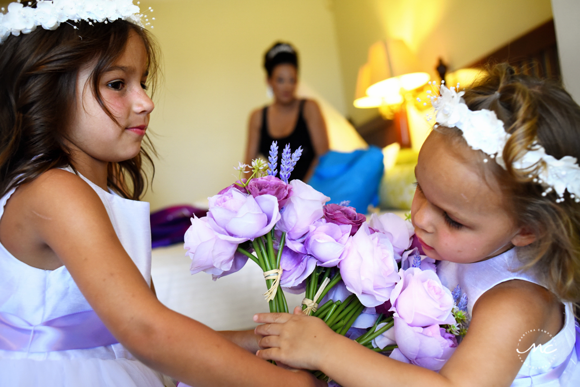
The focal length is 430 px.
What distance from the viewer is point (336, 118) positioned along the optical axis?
14.3 ft

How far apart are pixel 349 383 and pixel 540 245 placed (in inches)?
15.1

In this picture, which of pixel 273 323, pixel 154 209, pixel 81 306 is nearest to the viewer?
pixel 273 323

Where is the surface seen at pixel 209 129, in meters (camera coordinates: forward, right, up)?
(4.76, -0.90, 0.71)

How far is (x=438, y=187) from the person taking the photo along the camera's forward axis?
69 cm

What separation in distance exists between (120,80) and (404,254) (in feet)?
2.14

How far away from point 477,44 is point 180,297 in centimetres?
204

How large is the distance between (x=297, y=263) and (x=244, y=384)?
0.19 m

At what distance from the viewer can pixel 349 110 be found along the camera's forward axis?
15.6 feet

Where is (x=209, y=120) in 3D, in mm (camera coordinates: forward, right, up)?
(4750, -893, 817)

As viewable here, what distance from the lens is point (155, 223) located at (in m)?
2.37

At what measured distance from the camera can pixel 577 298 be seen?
693mm

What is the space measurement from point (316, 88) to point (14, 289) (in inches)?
170

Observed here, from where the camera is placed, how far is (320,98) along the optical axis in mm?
4750

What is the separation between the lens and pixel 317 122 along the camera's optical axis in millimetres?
3033

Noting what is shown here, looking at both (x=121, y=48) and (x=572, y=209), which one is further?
(x=121, y=48)

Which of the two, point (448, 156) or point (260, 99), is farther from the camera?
point (260, 99)

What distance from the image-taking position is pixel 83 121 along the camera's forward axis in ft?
2.72

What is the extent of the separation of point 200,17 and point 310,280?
183 inches

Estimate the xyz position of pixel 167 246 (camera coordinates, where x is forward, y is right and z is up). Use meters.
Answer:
(2.17, -0.62, -0.27)

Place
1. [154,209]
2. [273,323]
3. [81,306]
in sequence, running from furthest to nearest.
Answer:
[154,209]
[81,306]
[273,323]

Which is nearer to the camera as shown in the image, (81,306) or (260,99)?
(81,306)

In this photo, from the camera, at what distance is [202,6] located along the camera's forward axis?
4730mm
